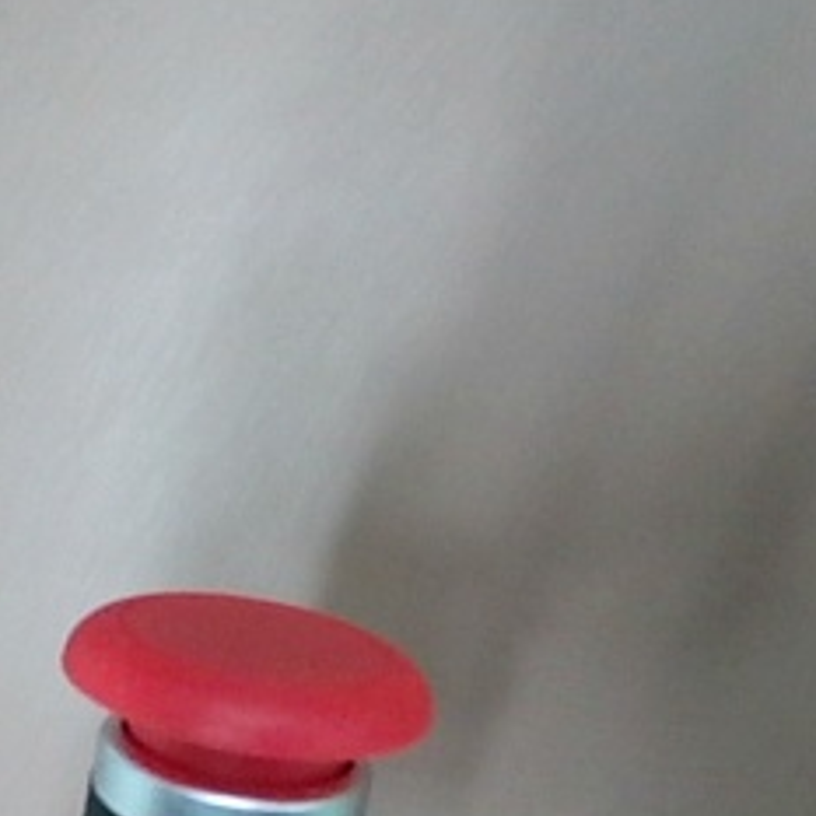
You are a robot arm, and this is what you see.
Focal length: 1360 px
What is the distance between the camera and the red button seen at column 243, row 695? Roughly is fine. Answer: Roughly 13 centimeters from the viewpoint.
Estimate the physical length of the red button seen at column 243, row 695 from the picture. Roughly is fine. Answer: Approximately 4 centimeters.
